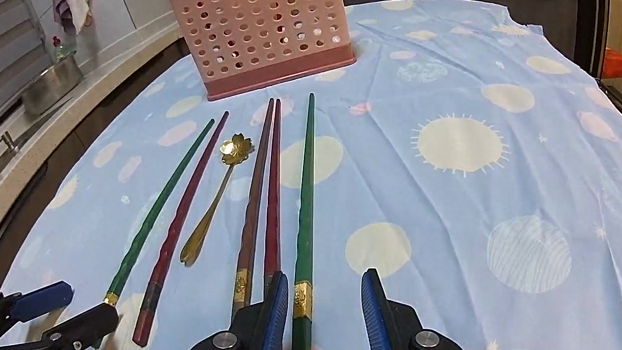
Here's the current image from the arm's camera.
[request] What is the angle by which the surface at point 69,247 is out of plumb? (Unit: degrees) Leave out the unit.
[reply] 90
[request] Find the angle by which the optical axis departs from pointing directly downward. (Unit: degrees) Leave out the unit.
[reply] 51
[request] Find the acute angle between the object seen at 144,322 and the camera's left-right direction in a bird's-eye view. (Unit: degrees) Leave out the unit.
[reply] 66
